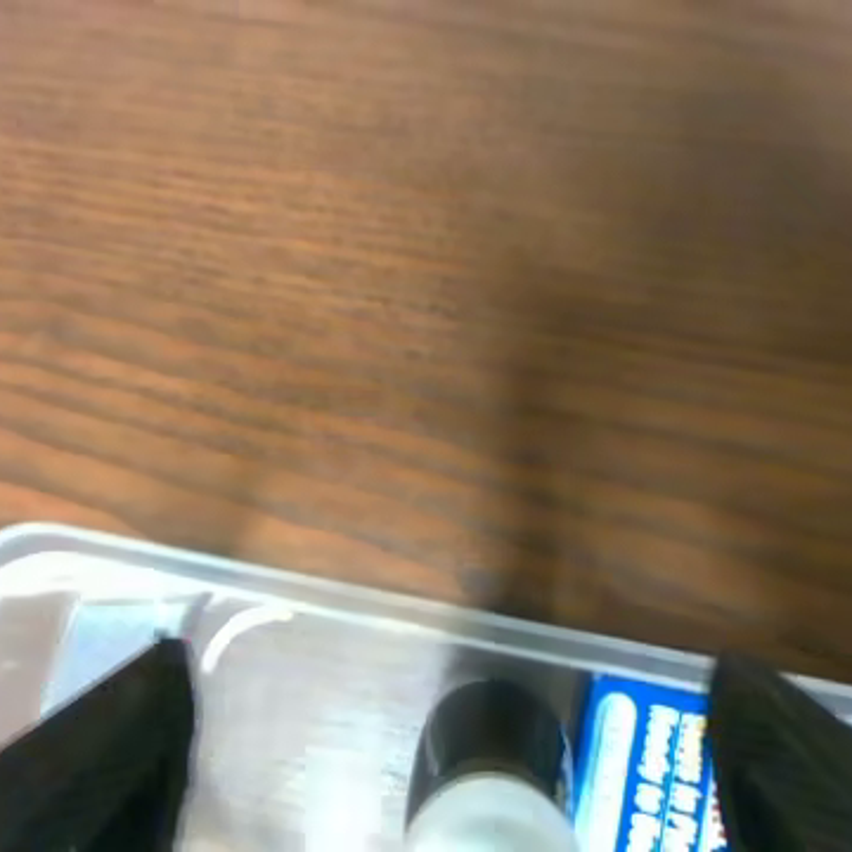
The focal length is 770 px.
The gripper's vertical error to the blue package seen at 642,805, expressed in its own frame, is 9.0 centimeters down.
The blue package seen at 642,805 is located 11.6 centimeters from the end effector's fingertips.
